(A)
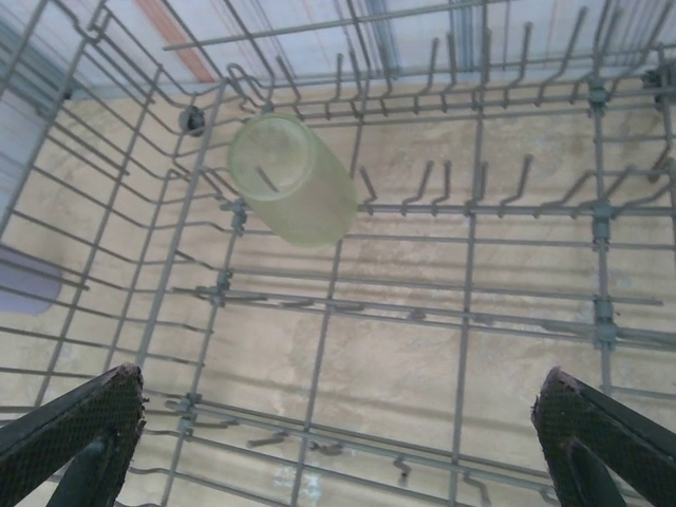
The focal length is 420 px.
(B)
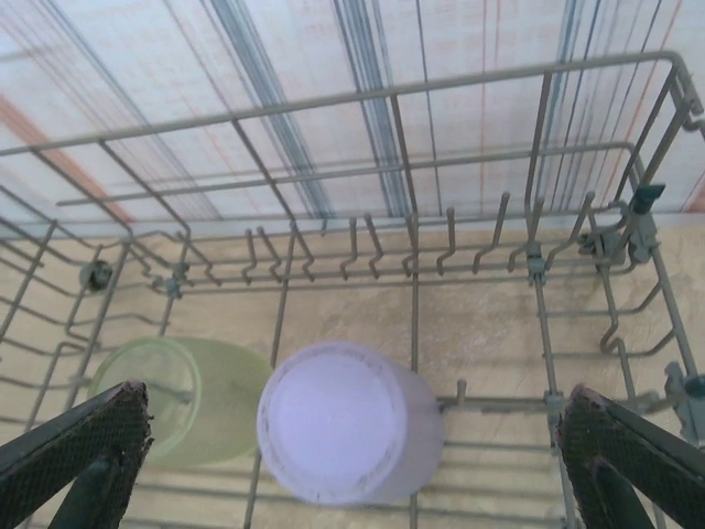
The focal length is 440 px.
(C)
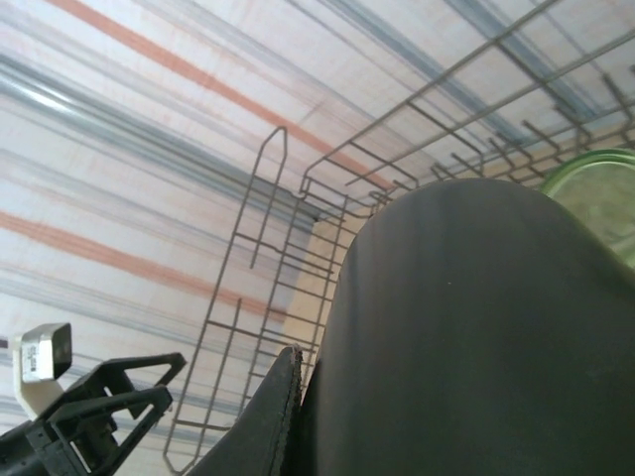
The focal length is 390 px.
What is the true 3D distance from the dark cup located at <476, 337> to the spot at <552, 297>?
The real-world distance between the dark cup located at <476, 337> and the spot at <552, 297> is approximately 1.6 centimetres.
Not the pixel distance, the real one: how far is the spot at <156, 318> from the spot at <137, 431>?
The vector from the spot at <156, 318> to the spot at <137, 431> has a length of 53.8 centimetres.
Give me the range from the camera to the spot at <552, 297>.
In this image, the depth of the spot at <552, 297> is roughly 6.4 centimetres.
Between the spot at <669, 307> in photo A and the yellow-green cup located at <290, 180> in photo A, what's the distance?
distance from the spot at <669, 307> in photo A to the yellow-green cup located at <290, 180> in photo A is roughly 28.3 centimetres
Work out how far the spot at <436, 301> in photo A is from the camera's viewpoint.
The distance between the lens and the spot at <436, 301> in photo A is 35.0 centimetres.
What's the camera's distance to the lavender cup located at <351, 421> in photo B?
From the look of it, the lavender cup located at <351, 421> in photo B is 16.4 centimetres from the camera.
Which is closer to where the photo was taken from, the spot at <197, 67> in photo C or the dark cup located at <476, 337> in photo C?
Of the two, the spot at <197, 67> in photo C and the dark cup located at <476, 337> in photo C, the one nearest the camera is the dark cup located at <476, 337> in photo C.
